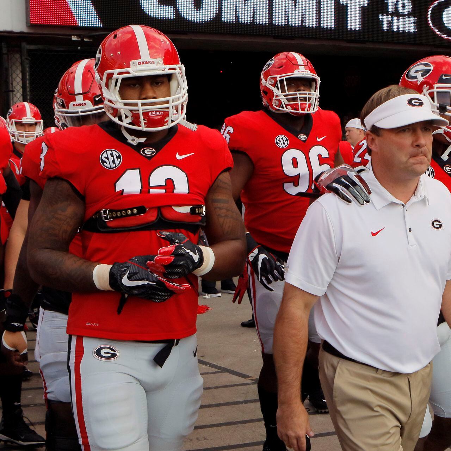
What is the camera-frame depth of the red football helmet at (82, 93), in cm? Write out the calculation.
Opposite edges: (76, 62), (88, 124)
Actual size across the view ≈ 32.8 cm
Size in the image = √((88 - 76)² + (124 - 62)²) = 63 px
Focal length ≈ 690 px
Depth = focal length × actual size / size in the image = 690 × 32.8 / 63 = 359.2 cm
